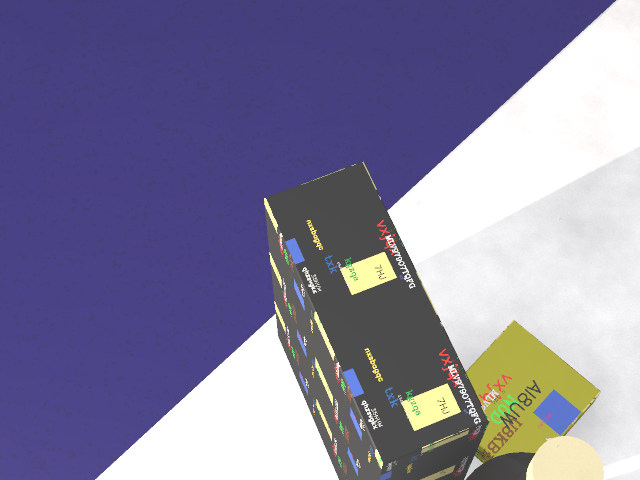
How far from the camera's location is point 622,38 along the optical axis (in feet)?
3.146

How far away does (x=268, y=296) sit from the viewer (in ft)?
5.198

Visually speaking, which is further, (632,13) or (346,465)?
(632,13)

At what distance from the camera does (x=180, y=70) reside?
1727mm

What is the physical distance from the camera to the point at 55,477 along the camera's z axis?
1.488 metres

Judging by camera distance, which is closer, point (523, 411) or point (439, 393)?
point (439, 393)

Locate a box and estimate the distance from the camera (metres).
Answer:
[367,336], 0.625 metres

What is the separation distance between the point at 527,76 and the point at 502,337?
37.67 inches

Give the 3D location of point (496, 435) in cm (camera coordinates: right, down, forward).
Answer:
(11.5, 12.7, 79.8)

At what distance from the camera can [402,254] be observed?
2.113ft

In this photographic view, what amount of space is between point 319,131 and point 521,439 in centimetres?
94.0

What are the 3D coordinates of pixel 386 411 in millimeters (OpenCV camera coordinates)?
(33, 85, 609)

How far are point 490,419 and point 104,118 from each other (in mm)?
1023

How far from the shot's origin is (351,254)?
64.4 cm

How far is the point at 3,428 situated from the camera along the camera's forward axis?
1513 millimetres

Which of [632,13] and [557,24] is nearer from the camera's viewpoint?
[632,13]

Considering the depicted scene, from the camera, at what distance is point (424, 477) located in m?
0.666

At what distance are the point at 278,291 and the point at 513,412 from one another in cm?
18.0
